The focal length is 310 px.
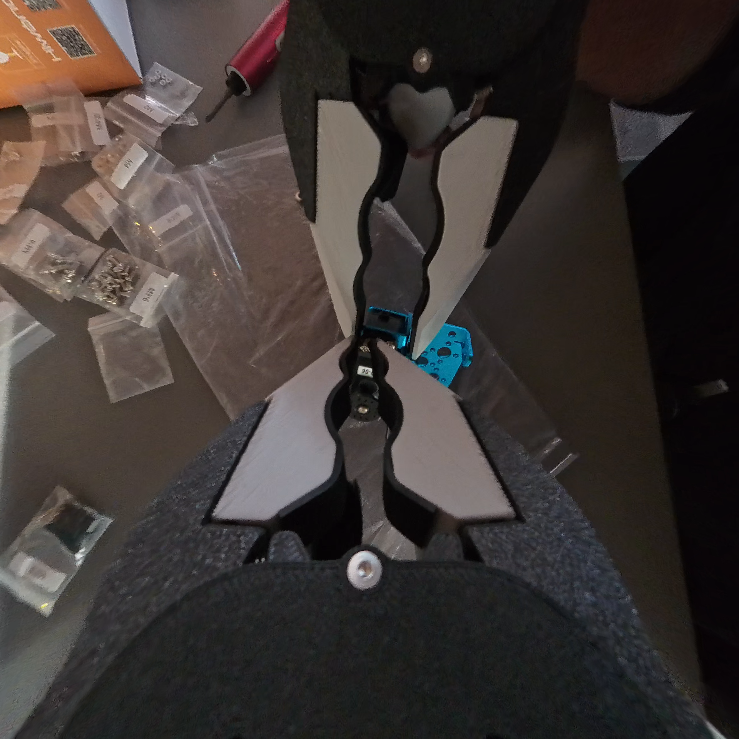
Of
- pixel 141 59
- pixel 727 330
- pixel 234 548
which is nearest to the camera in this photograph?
pixel 234 548

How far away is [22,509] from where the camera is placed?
0.19 metres

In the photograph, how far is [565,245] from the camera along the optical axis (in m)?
0.23

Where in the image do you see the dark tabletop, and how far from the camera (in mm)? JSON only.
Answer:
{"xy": [552, 280], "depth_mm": 229}

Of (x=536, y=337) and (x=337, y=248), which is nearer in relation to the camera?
(x=337, y=248)

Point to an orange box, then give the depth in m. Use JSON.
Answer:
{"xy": [60, 48], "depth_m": 0.195}

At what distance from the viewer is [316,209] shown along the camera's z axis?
12.6 centimetres

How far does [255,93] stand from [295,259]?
0.443 feet

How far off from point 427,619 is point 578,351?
23.3cm

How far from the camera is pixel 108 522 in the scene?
18.9 centimetres

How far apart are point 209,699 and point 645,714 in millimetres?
54

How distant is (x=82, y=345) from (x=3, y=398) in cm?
5.4

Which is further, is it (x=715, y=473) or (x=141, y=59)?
(x=141, y=59)

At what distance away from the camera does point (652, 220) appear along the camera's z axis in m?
0.23

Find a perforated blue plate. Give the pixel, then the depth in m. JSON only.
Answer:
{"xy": [442, 358], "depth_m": 0.178}

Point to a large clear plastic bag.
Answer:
(244, 248)

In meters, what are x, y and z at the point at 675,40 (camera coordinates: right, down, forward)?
(0.190, -0.204, 0.192)

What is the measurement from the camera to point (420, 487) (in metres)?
0.07

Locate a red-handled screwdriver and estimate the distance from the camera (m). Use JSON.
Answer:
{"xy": [256, 52], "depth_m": 0.219}

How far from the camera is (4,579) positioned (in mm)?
180

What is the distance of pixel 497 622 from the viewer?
0.05 meters

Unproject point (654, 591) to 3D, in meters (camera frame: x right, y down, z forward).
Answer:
(0.188, 0.146, 0.205)
